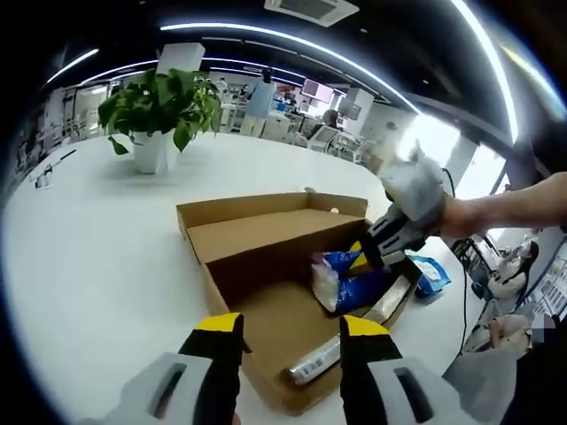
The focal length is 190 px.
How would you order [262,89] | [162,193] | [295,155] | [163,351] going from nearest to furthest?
[163,351] → [162,193] → [295,155] → [262,89]

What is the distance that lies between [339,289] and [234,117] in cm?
287.4

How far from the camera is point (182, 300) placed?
20.1cm

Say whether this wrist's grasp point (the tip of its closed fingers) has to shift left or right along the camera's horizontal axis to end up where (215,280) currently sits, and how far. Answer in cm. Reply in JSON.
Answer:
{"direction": "left", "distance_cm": 7.7}

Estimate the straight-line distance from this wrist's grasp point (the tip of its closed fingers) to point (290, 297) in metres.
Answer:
0.139

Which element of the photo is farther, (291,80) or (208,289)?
(291,80)

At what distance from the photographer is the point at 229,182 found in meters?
0.463

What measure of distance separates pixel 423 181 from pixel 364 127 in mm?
5690

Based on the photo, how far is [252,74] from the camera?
14.027 feet

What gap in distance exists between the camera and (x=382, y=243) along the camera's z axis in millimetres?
237

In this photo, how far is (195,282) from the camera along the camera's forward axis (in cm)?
22.9

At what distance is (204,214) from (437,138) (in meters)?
5.153

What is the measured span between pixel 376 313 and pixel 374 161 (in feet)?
11.103

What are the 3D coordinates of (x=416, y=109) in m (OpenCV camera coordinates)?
(3.205, -3.069, 3.211)

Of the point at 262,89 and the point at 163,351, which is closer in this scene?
the point at 163,351

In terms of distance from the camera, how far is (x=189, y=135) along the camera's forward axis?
329 mm

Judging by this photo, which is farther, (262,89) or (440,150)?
(440,150)

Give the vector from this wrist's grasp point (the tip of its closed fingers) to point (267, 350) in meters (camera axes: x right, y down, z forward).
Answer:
(-0.026, 0.091, 0.061)

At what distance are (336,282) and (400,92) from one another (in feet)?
16.379

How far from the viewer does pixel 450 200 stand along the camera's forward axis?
17.5 centimetres

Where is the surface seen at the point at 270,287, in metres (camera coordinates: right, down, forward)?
(-0.030, 0.084, 0.260)

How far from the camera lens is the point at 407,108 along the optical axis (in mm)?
3548

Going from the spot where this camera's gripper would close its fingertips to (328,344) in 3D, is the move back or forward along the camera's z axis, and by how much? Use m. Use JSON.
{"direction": "forward", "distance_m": 0.063}

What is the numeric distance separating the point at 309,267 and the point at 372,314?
0.128 metres

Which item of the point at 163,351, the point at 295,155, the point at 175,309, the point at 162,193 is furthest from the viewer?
the point at 295,155

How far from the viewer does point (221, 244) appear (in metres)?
0.203

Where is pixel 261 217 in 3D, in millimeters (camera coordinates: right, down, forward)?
(-54, -22, 341)
